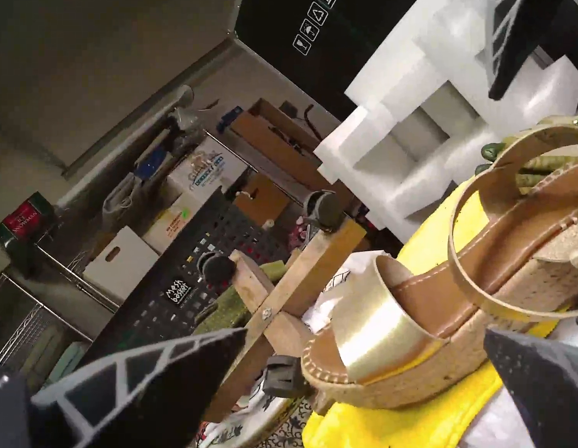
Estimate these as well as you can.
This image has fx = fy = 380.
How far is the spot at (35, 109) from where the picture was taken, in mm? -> 2538 millimeters
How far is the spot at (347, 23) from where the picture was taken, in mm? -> 1250 millimeters
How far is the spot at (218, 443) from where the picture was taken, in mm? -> 507 millimeters
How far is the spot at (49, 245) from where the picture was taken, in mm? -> 2106 millimeters
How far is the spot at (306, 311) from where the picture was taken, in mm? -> 494 millimeters
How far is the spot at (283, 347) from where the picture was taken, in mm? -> 436 millimeters
